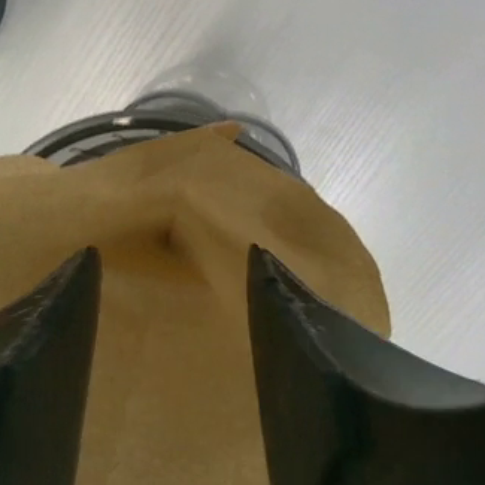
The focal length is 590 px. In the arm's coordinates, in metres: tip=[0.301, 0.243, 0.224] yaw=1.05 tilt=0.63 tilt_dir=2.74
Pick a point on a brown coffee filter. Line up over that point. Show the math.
Brown coffee filter: pixel (173, 209)
Going straight down, the gripper lands at: (187, 208)
Offset right in the picture: about -0.004 m
Offset up in the picture: about 0.000 m
Picture right, in the arm's axes = (cos(yaw), sin(yaw)) = (cos(1.05), sin(1.05)) = (0.498, 0.867)
Picture up, in the arm's axes = (-sin(yaw), cos(yaw)) = (-0.867, 0.498)
Move = offset right * picture right + offset up * picture up = -0.004 * (0.498, 0.867) + 0.000 * (-0.867, 0.498) = (-0.002, -0.003) m
New position = tip + move = (0.301, 0.243) + (-0.002, -0.003) = (0.299, 0.240) m
Distance to move = sqrt((-0.002)^2 + (-0.003)^2) = 0.004 m
Lined up to begin with (within 0.02 m)? 0.004 < 0.02, so yes
